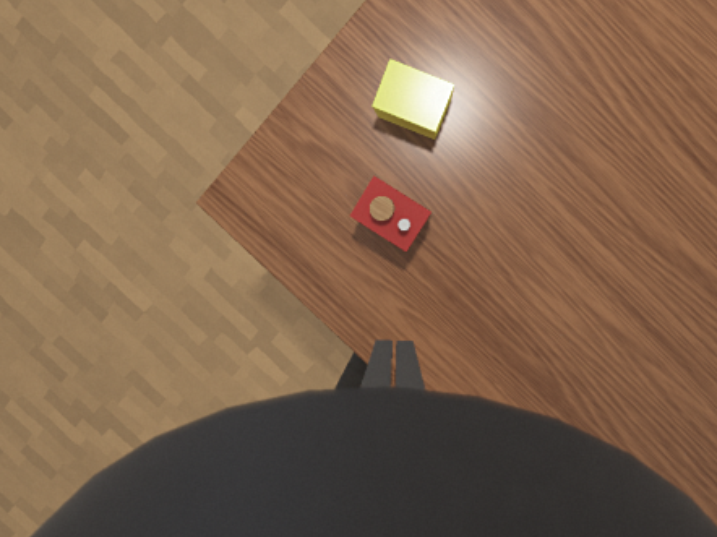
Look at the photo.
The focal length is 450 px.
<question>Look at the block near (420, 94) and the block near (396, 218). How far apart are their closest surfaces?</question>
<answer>6.7 cm</answer>
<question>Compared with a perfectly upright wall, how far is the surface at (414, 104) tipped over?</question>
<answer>90°</answer>
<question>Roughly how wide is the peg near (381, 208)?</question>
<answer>2.5 cm</answer>
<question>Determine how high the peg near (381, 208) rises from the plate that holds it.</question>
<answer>1.6 cm</answer>
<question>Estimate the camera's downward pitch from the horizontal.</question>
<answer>78°</answer>
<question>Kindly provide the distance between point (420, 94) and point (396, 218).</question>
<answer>13.3 cm</answer>
